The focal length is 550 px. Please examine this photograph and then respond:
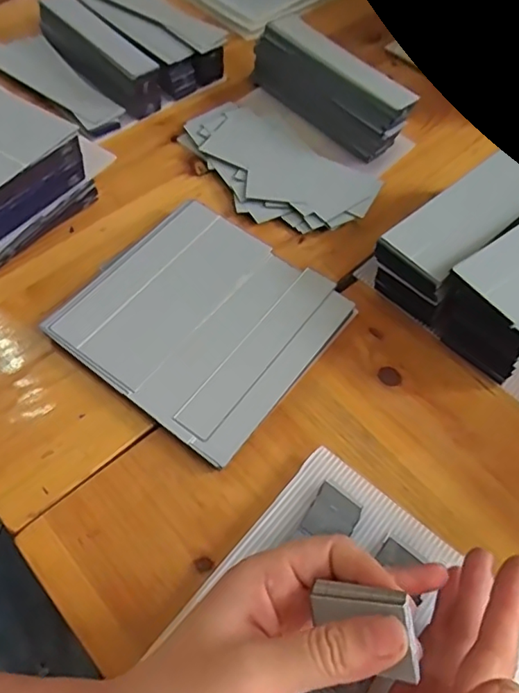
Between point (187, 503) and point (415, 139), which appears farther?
point (415, 139)

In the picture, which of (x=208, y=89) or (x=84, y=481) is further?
(x=208, y=89)

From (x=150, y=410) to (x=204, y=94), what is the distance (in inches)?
13.07

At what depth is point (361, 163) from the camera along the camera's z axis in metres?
0.494

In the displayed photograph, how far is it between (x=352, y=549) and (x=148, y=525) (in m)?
0.141

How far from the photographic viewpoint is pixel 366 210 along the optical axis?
1.482 feet

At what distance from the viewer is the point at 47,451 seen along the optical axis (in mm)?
345

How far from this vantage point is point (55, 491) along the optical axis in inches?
13.07

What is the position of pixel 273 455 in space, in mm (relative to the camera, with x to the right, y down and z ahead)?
(9, 70, 356)

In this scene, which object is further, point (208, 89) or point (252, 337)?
point (208, 89)

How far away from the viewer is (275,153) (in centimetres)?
47.7

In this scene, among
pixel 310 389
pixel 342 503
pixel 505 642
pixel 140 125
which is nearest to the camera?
pixel 505 642

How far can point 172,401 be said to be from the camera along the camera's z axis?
0.354 m

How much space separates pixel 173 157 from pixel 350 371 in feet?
0.818

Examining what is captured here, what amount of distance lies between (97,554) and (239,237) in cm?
24.6

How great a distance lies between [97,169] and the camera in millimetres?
427

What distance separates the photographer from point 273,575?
9.17 inches

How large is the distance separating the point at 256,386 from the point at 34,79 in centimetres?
42.0

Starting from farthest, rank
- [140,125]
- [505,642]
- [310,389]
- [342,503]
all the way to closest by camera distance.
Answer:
[140,125] > [310,389] > [342,503] > [505,642]

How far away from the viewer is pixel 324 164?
483mm

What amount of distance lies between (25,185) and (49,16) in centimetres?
24.3

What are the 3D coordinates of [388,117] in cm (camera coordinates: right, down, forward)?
(10.7, -18.9, 45.6)

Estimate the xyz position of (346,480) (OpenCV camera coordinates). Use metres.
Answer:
(0.053, 0.082, 0.335)
